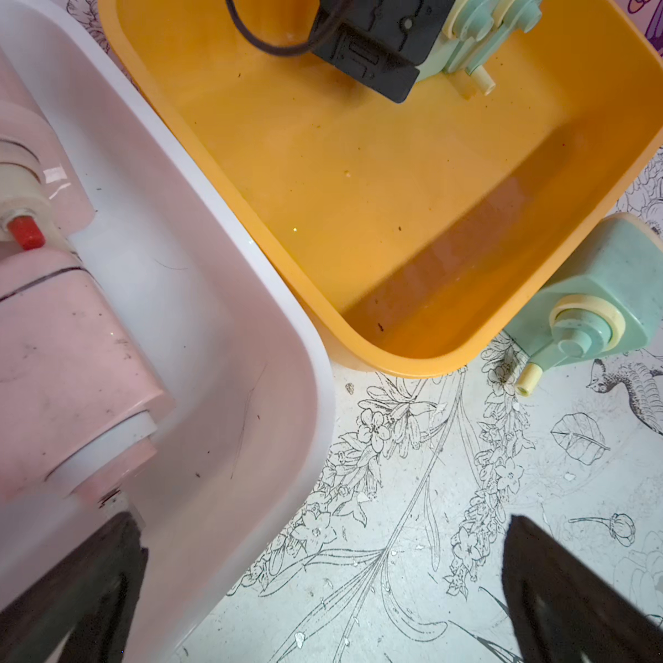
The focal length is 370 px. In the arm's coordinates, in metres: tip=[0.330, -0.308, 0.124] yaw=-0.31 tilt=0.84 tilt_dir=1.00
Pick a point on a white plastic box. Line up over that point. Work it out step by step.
White plastic box: at (303, 368)
Going straight down, the gripper lands at: (292, 514)
Gap right in the picture ≈ 0.004 m
Gap up in the picture ≈ 0.052 m
Picture right, in the arm's axes = (cos(yaw), sin(yaw)) = (cos(-0.31), sin(-0.31)) = (0.952, -0.305)
Picture up, in the arm's axes = (-sin(yaw), cos(yaw)) = (0.305, 0.952)
Move = gap right × picture right + gap up × picture up = 0.004 × (0.952, -0.305) + 0.052 × (0.305, 0.952) = (0.020, 0.048) m
New position = tip + move = (0.330, -0.308) + (0.020, 0.048) = (0.350, -0.260) m
Length of the move = √(0.020² + 0.048²) = 0.052 m
Lined up to begin with (within 0.02 m)? 0.052 ≥ 0.02, so no
